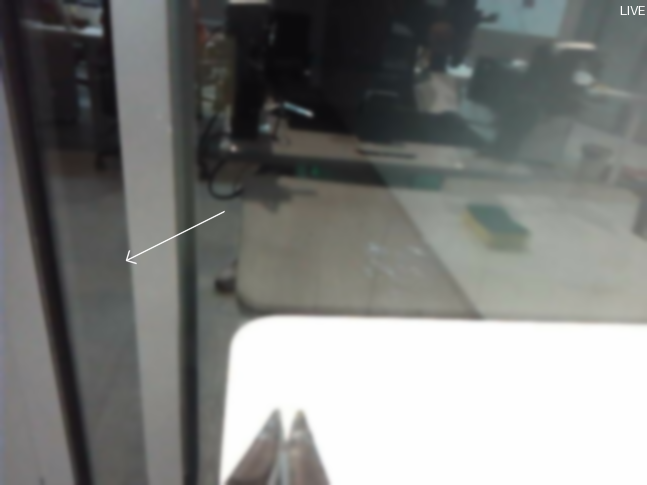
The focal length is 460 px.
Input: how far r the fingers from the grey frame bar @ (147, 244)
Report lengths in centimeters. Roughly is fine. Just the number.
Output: 30
